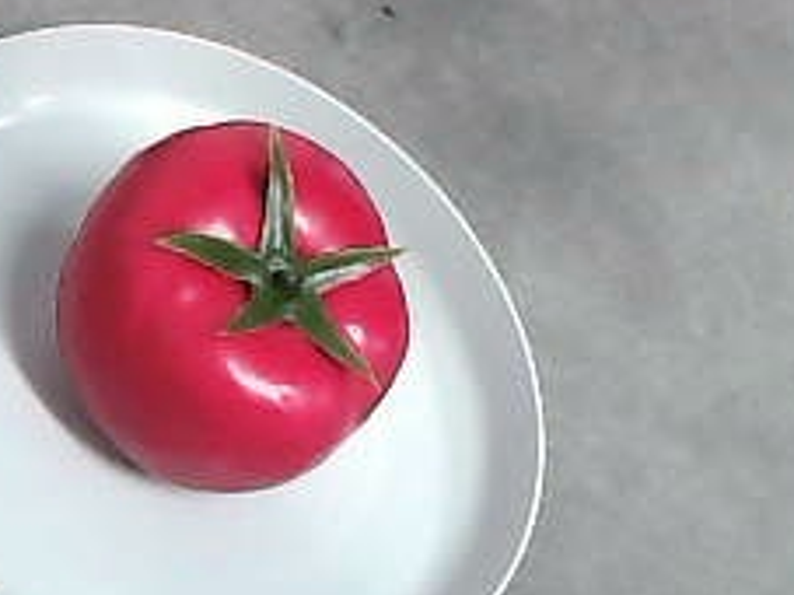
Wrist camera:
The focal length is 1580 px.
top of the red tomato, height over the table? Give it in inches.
Roughly 2.7 inches
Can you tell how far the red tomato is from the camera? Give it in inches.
Roughly 13.4 inches
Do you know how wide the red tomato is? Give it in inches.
Roughly 3.2 inches
